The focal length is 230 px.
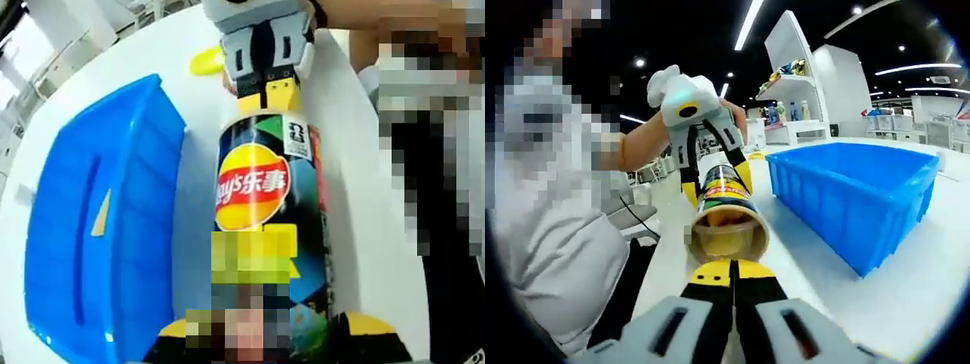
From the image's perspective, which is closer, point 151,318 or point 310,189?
point 310,189

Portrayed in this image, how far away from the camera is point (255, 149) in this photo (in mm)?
107

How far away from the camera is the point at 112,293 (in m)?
0.098

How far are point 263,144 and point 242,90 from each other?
0.287ft

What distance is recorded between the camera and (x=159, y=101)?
18.2cm

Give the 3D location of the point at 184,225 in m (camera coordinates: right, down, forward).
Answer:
(-0.049, 0.035, 0.182)

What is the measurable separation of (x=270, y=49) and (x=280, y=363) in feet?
0.706

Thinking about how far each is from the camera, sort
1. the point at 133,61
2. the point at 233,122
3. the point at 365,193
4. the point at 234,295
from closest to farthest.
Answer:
the point at 234,295
the point at 233,122
the point at 365,193
the point at 133,61

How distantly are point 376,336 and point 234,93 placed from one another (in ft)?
0.642

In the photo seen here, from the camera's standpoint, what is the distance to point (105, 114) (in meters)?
0.193

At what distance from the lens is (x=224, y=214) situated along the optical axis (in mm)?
101

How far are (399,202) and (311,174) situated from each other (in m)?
0.091

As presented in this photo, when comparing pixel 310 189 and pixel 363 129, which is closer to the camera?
pixel 310 189

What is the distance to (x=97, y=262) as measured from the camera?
0.629 feet

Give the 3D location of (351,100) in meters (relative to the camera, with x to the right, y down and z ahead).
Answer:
(0.103, -0.084, 0.192)

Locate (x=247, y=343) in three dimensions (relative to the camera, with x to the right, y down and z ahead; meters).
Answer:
(0.000, 0.061, 0.069)

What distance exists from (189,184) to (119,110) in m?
0.107

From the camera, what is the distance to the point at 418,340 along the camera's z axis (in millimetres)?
90

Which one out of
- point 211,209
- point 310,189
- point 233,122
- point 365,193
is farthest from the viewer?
point 211,209

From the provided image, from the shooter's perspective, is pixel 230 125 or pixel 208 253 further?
pixel 208 253

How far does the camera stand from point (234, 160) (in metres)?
0.109

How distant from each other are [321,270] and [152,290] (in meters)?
0.120

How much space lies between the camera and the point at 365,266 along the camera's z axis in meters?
0.128
